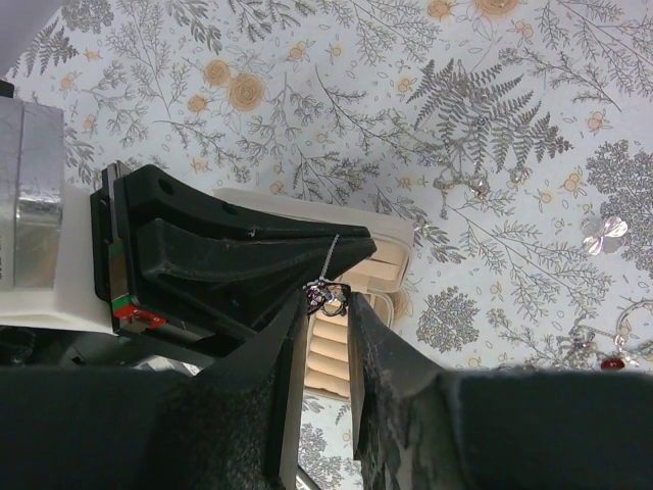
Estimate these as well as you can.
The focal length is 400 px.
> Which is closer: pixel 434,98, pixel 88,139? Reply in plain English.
Pixel 434,98 sits closer.
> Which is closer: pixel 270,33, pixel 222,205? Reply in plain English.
Pixel 222,205 sits closer.
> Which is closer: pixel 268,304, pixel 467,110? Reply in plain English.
Pixel 268,304 sits closer.
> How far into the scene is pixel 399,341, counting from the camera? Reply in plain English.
Approximately 9.6 cm.
